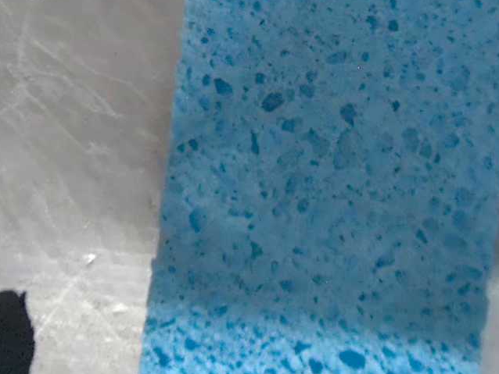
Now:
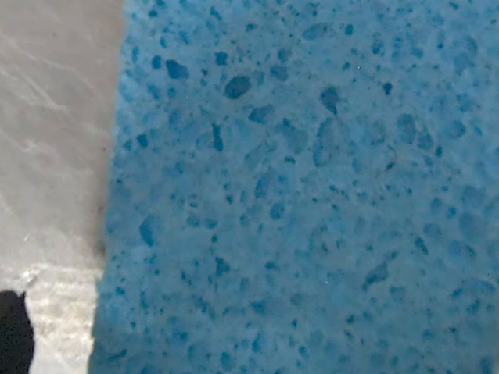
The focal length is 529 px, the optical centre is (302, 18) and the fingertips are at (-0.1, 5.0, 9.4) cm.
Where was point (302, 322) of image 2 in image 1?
[322, 298]
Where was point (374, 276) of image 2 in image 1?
[382, 262]
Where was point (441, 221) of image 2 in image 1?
[438, 217]
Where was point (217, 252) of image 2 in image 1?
[253, 238]
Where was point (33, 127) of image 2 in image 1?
[95, 132]
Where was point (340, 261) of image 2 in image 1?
[354, 248]
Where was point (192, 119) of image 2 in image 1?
[234, 128]
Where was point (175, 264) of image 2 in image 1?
[217, 247]
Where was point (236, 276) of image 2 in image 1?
[268, 259]
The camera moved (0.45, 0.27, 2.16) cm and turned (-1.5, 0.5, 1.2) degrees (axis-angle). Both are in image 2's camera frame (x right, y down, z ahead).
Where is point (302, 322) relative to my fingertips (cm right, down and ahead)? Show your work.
Match in image 1: (322, 298)
Lens distortion: small
Without the rotation = (322, 298) rotated by (1.5, -0.5, -1.2) degrees = (323, 280)
Shift in y = 280 - 322 = -42 px
Pixels from centre = 280 - 18 = 262 px
Depth = (focal length * move down - pixels from centre * move ahead) / shift = (529 * 0.27 - 262 * 2.16) / (-42) = (142.83 - 565.92) / (-42) = -423.09 / (-42) = 10.1 cm
Right of the camera ~ 0.0 cm
Down from the camera ~ 5.5 cm
Offset = (right, down, depth) - fingertips = (0.0, 5.5, 10.1) - (-0.1, 5.0, 9.4) = (0.1, 0.5, 0.7) cm
Between the fingers? yes
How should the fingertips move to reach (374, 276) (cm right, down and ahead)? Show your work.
Match in image 1: (382, 262)
Lens distortion: small
Without the rotation = (382, 262) rotated by (1.5, -0.5, -1.2) degrees = (381, 243)
Shift in y = 243 - 276 = -33 px
Pixels from centre = 243 - 18 = 225 px
Depth = (focal length * move down - pixels from centre * move ahead) / shift = (529 * 0.27 - 225 * 2.16) / (-33) = (142.83 - 486) / (-33) = -343.17 / (-33) = 10.4 cm
Right of the camera ~ 1.4 cm
Down from the camera ~ 4.8 cm
Offset = (right, down, depth) - fingertips = (1.4, 4.8, 10.4) - (-0.1, 5.0, 9.4) = (1.5, -0.2, 1.0) cm
Between the fingers? maybe
